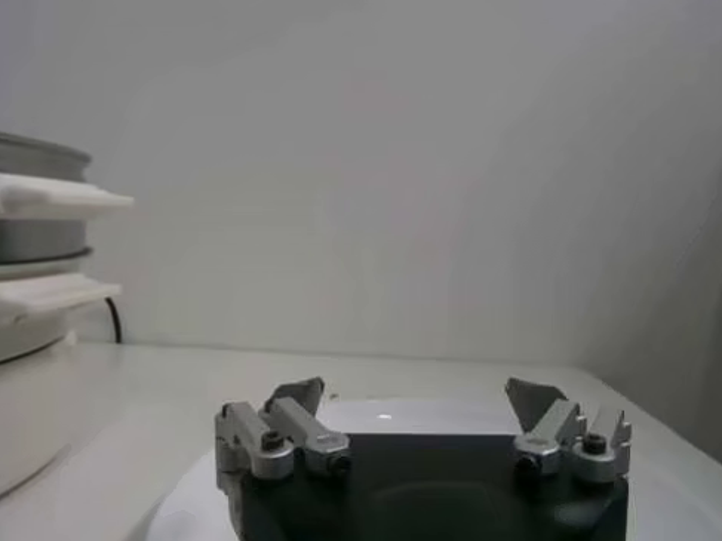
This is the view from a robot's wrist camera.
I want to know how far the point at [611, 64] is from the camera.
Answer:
Approx. 64.1 centimeters
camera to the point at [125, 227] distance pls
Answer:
Approx. 67.1 centimeters
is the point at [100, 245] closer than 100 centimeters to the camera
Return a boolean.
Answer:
True
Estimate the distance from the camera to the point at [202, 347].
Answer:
Approx. 67.6 centimeters
